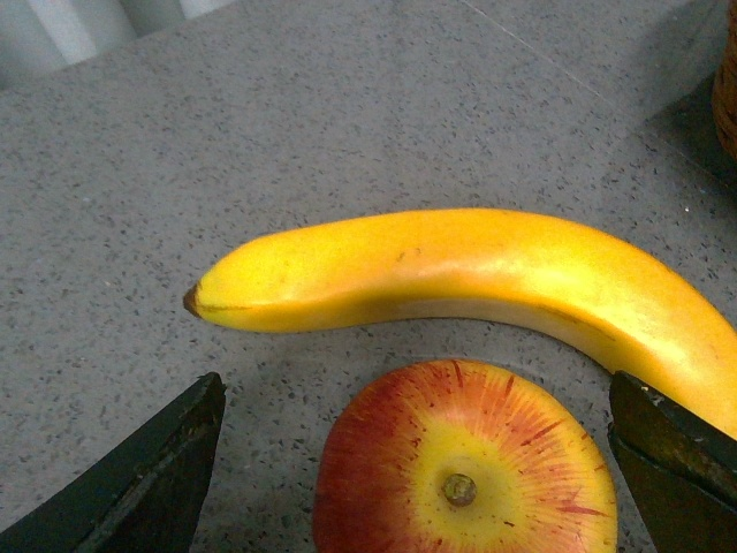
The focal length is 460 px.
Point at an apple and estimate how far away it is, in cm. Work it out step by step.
Position in the image: (466, 467)
Edges: (323, 456), (601, 456)
Size in pixels = 601 - 323 = 278 px
Actual size ≈ 6.0 cm
Depth = focal length * actual size / size in pixels = 460 * 6.0 / 278 = 9.9 cm
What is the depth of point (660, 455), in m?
0.082
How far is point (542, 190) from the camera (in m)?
0.205
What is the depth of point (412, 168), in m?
0.213
